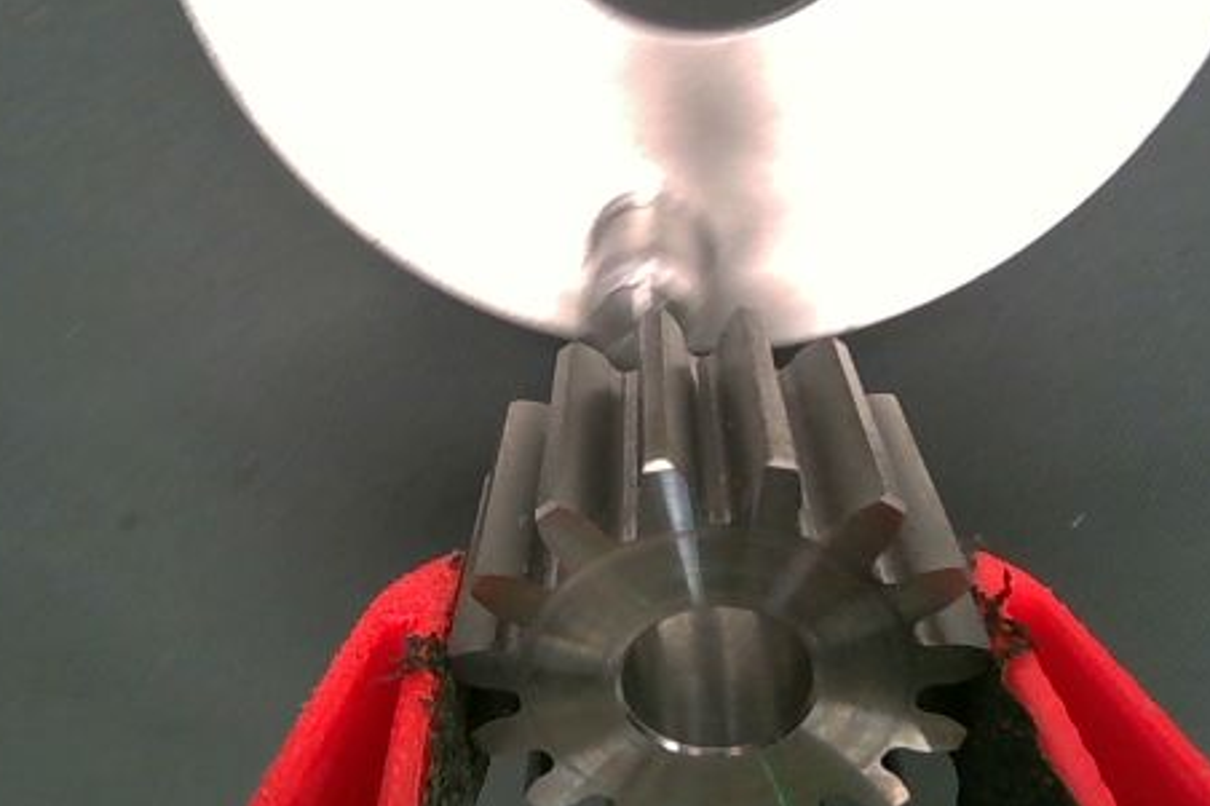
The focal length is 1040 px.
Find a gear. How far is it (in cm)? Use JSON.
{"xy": [718, 603], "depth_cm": 7.7}
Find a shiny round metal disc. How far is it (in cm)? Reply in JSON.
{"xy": [874, 143], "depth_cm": 14.0}
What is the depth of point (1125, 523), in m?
0.167
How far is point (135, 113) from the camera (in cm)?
14.7
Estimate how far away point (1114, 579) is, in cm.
17.1
